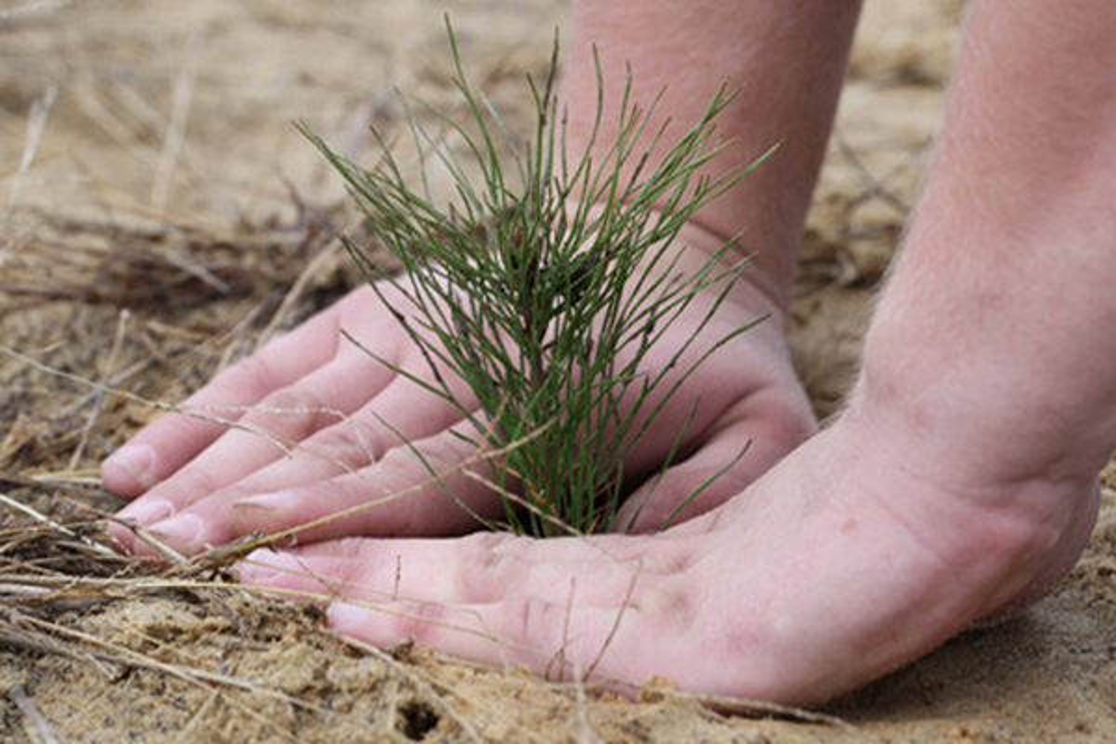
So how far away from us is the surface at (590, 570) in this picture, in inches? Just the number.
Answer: 16.8
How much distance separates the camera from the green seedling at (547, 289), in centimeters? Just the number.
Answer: 41.2
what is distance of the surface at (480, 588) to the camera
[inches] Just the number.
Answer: 17.0
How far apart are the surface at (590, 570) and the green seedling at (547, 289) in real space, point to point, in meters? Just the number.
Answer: 0.068
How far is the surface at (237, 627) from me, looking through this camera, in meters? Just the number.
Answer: 0.417
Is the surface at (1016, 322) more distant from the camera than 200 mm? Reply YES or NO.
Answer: YES
